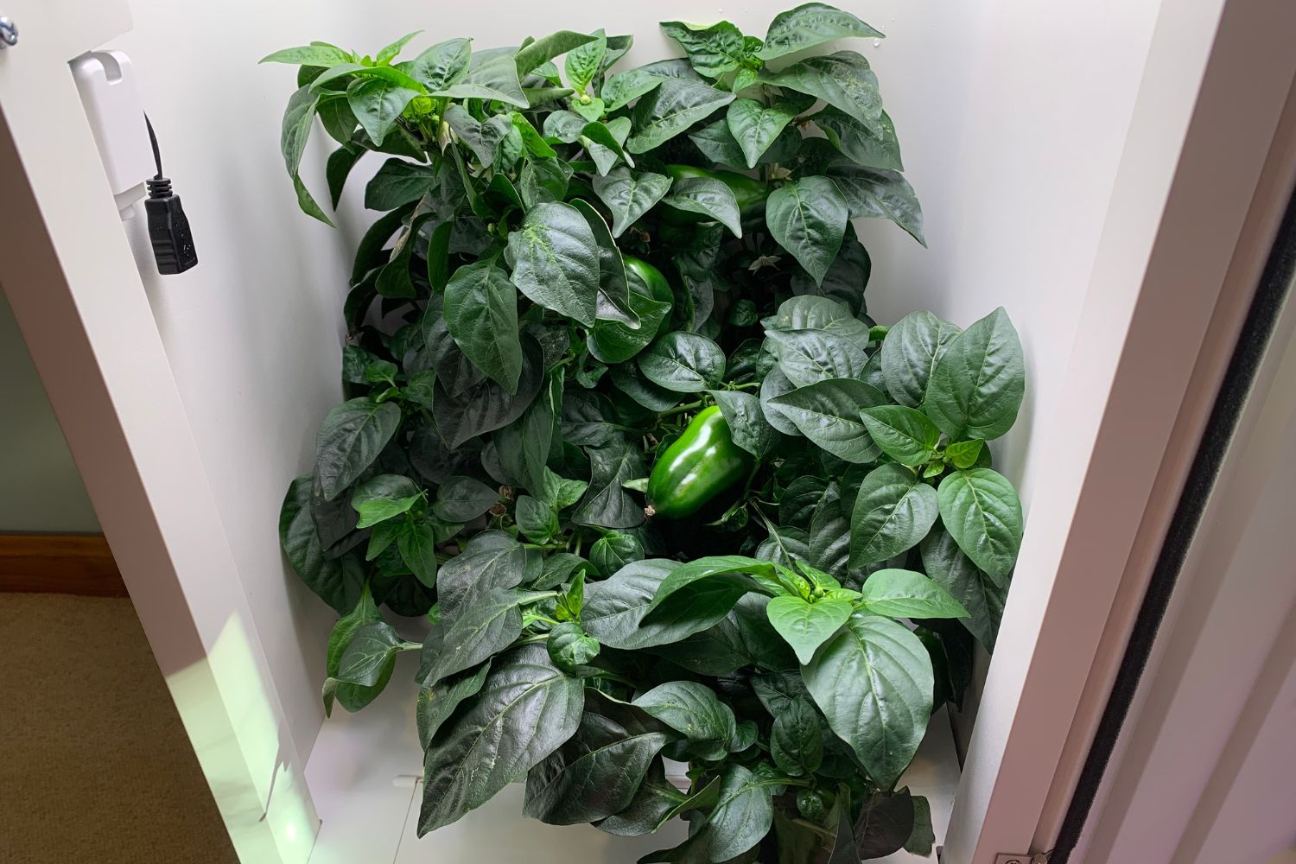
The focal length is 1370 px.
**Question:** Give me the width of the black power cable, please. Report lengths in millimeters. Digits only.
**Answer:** 21

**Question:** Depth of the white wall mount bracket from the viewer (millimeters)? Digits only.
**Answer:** 716

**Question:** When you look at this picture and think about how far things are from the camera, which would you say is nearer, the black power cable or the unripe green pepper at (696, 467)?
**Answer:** black power cable

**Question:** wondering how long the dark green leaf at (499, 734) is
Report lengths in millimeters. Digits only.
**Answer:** 127

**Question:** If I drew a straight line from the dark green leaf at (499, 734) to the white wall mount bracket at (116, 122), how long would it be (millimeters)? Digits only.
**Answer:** 398

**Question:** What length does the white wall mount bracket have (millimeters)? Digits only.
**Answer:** 87

